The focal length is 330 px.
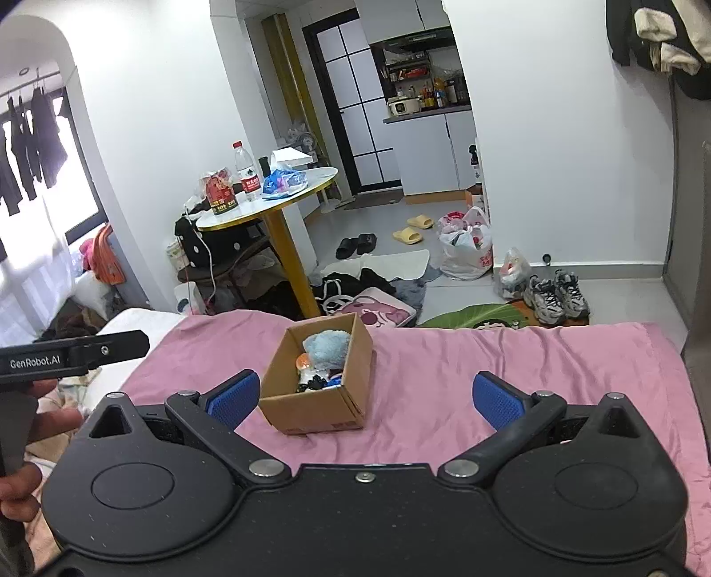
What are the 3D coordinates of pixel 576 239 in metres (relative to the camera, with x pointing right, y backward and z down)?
(0.958, -1.270, -0.242)

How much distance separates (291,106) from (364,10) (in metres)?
1.316

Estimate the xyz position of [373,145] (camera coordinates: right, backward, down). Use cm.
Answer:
(8.3, -307.6, -146.9)

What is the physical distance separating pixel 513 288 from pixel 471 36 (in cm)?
107.8

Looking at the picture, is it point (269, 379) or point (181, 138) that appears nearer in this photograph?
point (269, 379)

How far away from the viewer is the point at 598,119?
94.0 cm

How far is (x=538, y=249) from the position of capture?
1.378 metres

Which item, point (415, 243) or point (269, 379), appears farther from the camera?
point (415, 243)

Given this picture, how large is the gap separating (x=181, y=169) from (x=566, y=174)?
197.5cm

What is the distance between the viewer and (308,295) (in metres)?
1.407

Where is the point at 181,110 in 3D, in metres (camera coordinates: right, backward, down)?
(-1.073, -1.508, -1.068)

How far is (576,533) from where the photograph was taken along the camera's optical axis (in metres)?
0.033

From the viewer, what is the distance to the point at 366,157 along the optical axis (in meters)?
3.183

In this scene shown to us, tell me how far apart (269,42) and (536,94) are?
9.526ft

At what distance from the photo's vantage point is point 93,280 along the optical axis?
1911 mm

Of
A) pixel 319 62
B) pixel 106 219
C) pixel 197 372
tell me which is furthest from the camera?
pixel 319 62

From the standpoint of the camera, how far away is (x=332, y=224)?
2.894 meters

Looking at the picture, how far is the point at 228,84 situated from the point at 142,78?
543mm

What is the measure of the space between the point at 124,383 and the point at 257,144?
141.3cm

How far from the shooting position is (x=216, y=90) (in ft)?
4.677

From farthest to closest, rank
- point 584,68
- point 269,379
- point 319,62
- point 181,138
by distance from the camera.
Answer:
point 319,62
point 181,138
point 584,68
point 269,379

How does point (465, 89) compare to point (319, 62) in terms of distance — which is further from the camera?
point (319, 62)

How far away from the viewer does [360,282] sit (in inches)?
65.67
